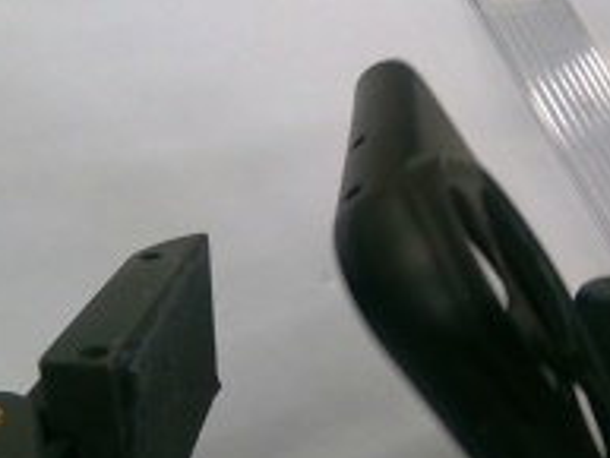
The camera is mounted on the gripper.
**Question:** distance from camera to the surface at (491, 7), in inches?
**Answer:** 14.3 inches

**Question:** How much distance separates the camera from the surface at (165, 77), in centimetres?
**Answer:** 24.3 centimetres

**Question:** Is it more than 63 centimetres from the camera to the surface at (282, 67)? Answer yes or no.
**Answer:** no

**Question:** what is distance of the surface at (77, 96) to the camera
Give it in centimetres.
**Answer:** 22.3 centimetres

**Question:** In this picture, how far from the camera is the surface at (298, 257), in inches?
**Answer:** 9.3 inches

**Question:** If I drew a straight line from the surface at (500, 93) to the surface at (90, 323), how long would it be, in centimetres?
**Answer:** 29.3 centimetres

